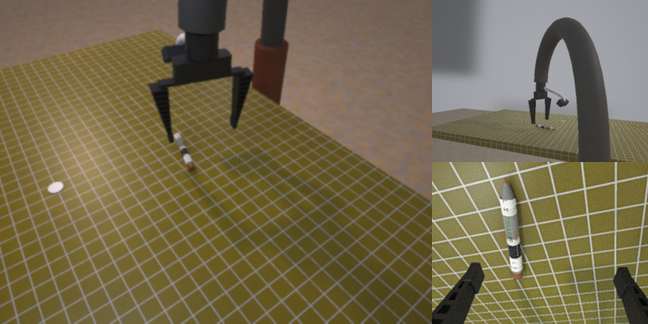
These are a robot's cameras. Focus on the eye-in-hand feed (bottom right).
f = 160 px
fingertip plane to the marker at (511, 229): 27 mm
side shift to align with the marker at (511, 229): Left: 32 mm
